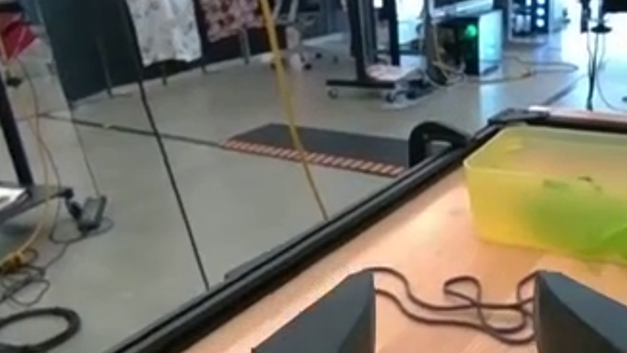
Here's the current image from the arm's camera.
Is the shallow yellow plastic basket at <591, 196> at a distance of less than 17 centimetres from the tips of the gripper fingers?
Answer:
nope
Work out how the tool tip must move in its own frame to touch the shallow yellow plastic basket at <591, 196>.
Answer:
13.3 centimetres to the right / 9.8 centimetres down / 34.2 centimetres forward
